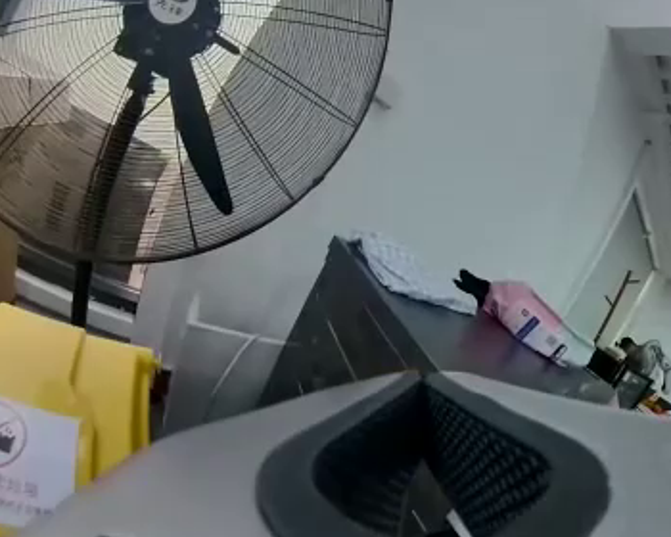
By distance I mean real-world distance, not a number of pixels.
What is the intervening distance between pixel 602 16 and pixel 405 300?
5.671 feet

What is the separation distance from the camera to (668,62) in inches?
27.38

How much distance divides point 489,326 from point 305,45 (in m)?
0.642

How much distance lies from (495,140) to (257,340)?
103.3 centimetres

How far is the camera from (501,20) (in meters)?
0.664

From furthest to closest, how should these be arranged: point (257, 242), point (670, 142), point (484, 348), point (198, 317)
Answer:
point (670, 142) → point (257, 242) → point (198, 317) → point (484, 348)

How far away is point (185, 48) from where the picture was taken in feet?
1.190

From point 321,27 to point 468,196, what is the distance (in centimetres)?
79.0

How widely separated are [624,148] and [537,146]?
1.038 metres

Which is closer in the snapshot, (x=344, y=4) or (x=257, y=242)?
(x=344, y=4)

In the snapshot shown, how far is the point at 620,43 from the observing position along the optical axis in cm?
74.0

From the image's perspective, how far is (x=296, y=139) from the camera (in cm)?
52.8

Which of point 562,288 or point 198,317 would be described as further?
point 562,288

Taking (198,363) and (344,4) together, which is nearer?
(344,4)

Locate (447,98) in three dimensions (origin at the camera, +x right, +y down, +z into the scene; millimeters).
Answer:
(336, -550, 779)

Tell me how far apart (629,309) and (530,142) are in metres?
4.482

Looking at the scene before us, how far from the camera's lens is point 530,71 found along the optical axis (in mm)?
781

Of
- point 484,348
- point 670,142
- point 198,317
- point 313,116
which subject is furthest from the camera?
point 670,142

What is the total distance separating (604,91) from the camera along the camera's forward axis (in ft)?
2.957

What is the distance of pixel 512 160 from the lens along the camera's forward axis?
95.5 centimetres

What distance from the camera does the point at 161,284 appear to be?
32.25 inches

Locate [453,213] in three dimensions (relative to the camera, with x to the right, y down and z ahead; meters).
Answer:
(0.434, -0.203, 0.997)

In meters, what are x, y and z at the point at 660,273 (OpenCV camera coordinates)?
(5.216, 0.260, 2.827)
